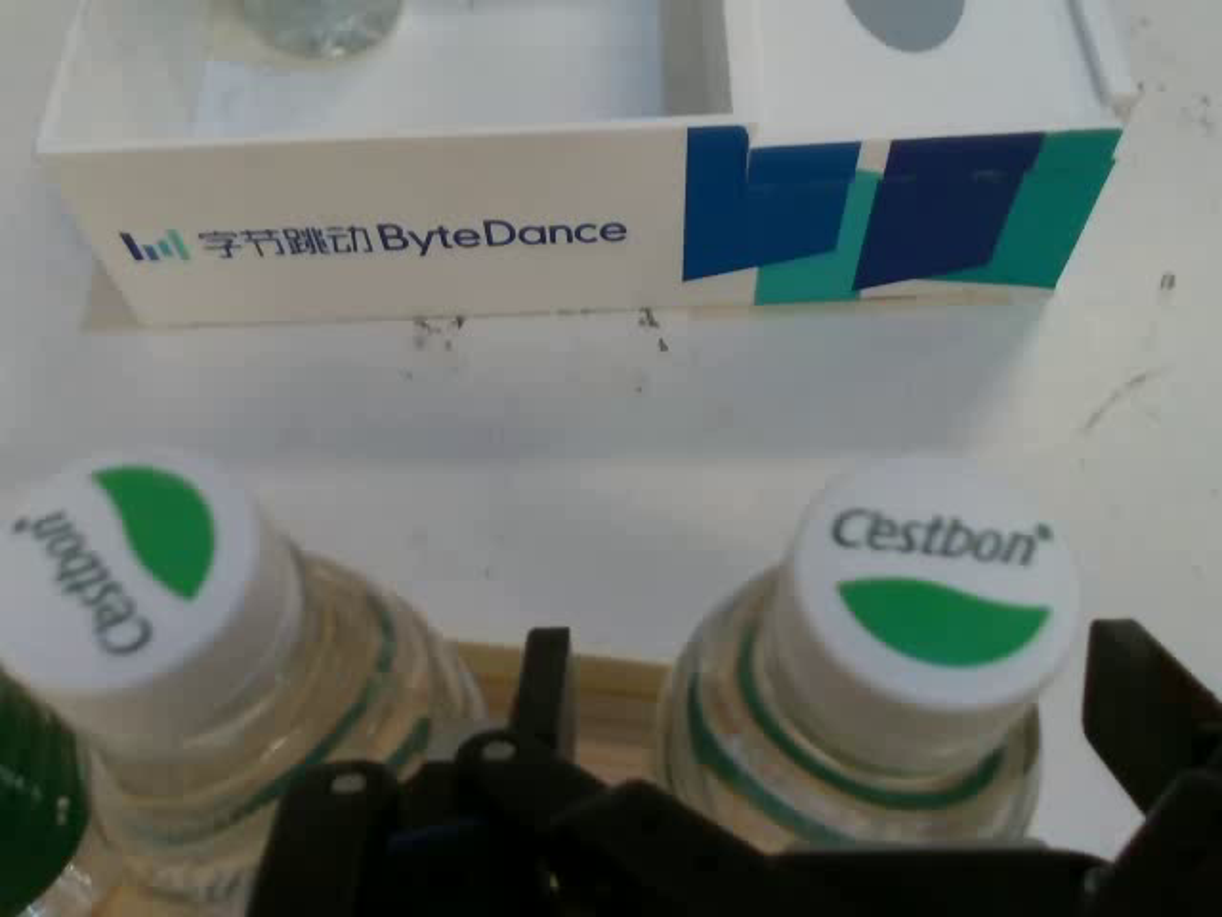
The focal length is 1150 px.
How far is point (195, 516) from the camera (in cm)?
12.8
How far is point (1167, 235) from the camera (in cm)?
38.5
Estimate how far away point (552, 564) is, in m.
0.34
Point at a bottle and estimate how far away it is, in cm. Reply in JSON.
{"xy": [850, 702], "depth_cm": 12.6}
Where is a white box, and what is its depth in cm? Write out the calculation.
Location: (527, 153)
Opposite edges: (44, 162), (1112, 162)
Apparent size = 1112 − 44 = 1068 px
Actual size ≈ 29.3 cm
Depth = focal length × actual size ÷ apparent size = 1150 × 29.3 ÷ 1068 = 31.5 cm
